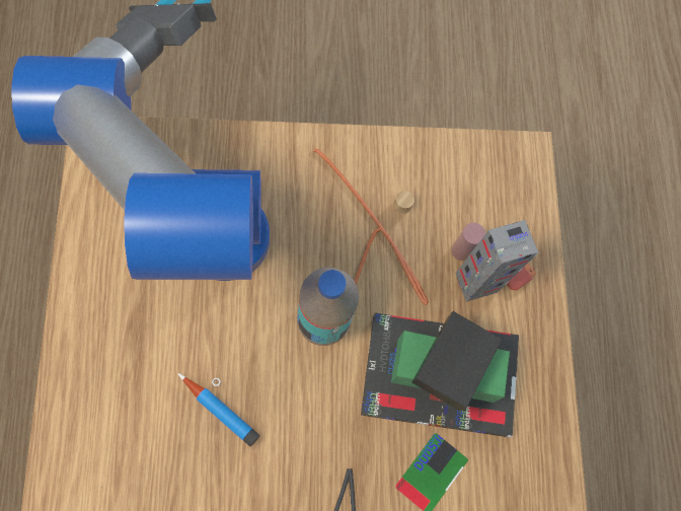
Question: Find which of the spot at x=354, y=211 and the bottle at pixel x=326, y=305 lies farther from the camera.
Answer: the spot at x=354, y=211

Question: Does the cylinder at pixel x=403, y=202 lie beyond 200cm of the camera?
Answer: nope

Question: Is the spot at x=561, y=309 further away from the camera than the box at pixel x=496, y=260?
Answer: yep

Question: Could you estimate how far the spot at x=172, y=85 is from the camera?
Answer: 192.3cm

Question: I'd like the distance from the camera to the spot at x=261, y=261.
Answer: 101.3cm

